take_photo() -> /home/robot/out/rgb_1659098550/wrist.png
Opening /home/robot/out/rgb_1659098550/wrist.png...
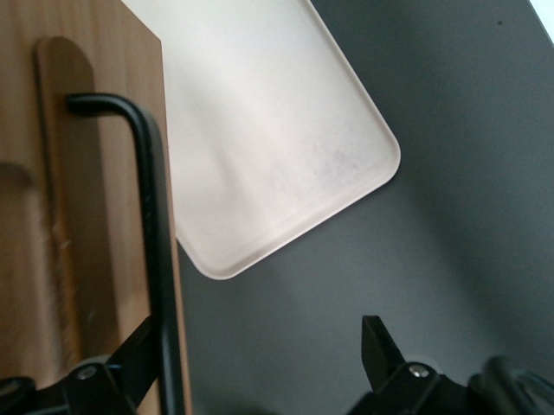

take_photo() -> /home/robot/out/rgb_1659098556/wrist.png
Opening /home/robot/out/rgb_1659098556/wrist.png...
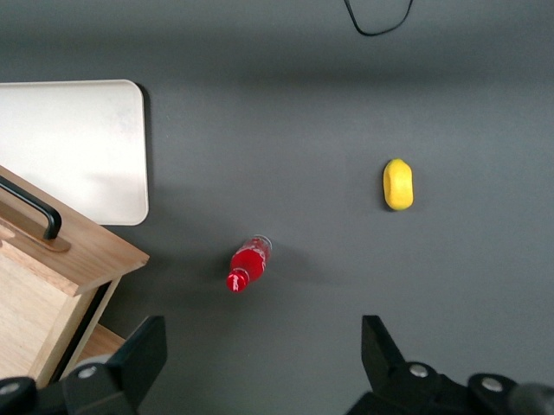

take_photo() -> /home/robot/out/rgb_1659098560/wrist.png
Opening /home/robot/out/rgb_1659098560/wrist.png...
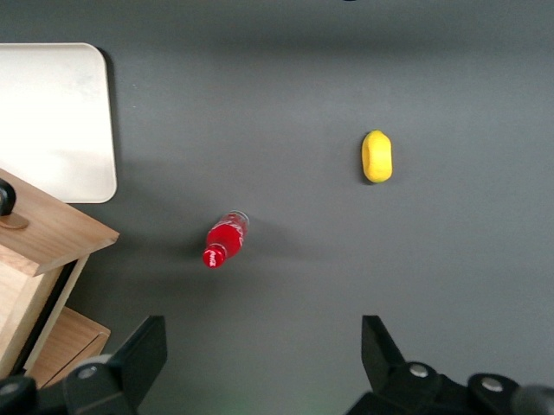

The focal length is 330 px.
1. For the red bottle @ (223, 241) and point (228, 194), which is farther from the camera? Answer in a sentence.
Looking at the red bottle @ (223, 241) and point (228, 194), the one further back is point (228, 194).
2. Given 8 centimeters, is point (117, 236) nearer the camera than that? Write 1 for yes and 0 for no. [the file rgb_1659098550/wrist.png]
0
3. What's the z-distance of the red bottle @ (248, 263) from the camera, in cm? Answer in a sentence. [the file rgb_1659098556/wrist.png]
The red bottle @ (248, 263) appears at a camera distance of 48.6 centimeters.
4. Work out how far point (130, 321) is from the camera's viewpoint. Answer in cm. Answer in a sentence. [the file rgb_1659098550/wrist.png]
In camera coordinates, point (130, 321) has a depth of 16.1 centimeters.
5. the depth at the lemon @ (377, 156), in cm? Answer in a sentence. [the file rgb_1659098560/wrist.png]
The distance from the camera to the lemon @ (377, 156) comes out to 53.4 centimeters.
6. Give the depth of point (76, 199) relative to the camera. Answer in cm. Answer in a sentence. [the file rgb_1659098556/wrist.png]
Point (76, 199) has a depth from the camera of 64.5 centimeters.
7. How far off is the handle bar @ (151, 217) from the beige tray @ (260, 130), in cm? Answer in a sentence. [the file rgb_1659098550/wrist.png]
The estimated distance from the handle bar @ (151, 217) to the beige tray @ (260, 130) is 28.0 centimeters.
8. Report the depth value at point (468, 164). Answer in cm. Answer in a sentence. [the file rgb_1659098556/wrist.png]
Relative to the camera, point (468, 164) sits at a depth of 57.9 centimeters.
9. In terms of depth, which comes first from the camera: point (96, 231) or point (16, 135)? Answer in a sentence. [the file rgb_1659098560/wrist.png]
Point (96, 231) and point (16, 135) differ in depth, and the closer of them is point (96, 231).
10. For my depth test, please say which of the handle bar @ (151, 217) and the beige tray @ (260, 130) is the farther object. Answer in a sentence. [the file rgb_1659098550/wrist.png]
Of the handle bar @ (151, 217) and the beige tray @ (260, 130), the one farther from the camera is the beige tray.
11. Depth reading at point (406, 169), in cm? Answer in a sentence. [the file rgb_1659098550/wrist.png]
Seen from the camera, point (406, 169) lies at a depth of 37.5 centimeters.
